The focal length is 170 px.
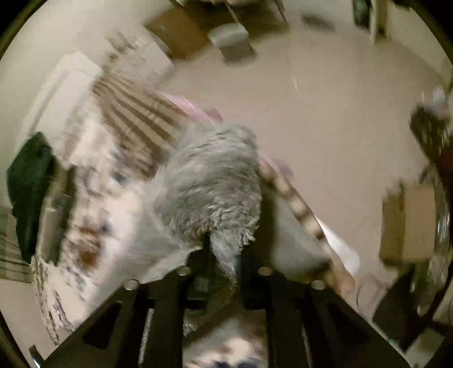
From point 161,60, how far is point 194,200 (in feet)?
5.604

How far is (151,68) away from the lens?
1.187 metres

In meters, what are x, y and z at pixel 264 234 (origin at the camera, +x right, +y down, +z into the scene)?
(0.028, 0.031, 0.116)

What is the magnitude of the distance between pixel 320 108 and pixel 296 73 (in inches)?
12.74

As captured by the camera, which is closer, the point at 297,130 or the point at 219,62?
the point at 297,130

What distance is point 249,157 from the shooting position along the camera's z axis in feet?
0.353

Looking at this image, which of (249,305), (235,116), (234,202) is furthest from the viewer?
(235,116)

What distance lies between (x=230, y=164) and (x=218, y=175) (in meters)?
0.010

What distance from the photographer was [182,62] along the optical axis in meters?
1.288

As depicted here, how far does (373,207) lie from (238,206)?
2.291 feet

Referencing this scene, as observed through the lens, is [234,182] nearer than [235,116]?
Yes

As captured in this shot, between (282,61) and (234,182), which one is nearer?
(234,182)

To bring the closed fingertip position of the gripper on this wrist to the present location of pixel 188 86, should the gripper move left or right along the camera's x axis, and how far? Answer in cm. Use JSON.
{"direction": "left", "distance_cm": 26.4}

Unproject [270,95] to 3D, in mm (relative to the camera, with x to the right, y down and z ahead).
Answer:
(247, -507, 808)

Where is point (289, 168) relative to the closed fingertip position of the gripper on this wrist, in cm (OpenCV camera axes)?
(25.7, -12.3, 52.8)

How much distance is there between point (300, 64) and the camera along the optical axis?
0.820 metres

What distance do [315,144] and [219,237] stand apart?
708 millimetres

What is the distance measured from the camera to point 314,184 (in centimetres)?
60.5

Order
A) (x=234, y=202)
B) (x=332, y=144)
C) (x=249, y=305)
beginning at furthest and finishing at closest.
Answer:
(x=332, y=144) → (x=234, y=202) → (x=249, y=305)

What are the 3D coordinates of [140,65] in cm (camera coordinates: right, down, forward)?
(-73.0, -107.6, 108.6)

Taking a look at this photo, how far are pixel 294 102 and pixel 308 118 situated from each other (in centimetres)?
13.1

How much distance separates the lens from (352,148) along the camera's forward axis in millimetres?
585

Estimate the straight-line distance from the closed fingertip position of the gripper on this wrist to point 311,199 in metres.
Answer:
0.564

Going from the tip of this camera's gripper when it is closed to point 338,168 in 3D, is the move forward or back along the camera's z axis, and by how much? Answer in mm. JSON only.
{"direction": "forward", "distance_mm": 457}

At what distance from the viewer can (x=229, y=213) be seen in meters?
0.099

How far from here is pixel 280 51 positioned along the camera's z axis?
914mm

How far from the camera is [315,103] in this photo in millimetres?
703
